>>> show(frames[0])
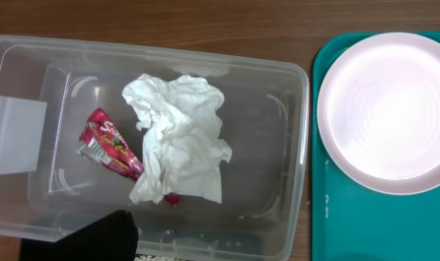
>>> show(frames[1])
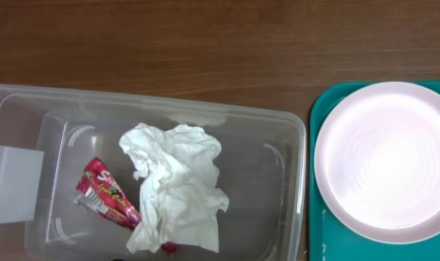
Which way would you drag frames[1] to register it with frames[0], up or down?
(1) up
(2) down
1
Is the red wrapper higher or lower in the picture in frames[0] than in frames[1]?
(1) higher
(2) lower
1
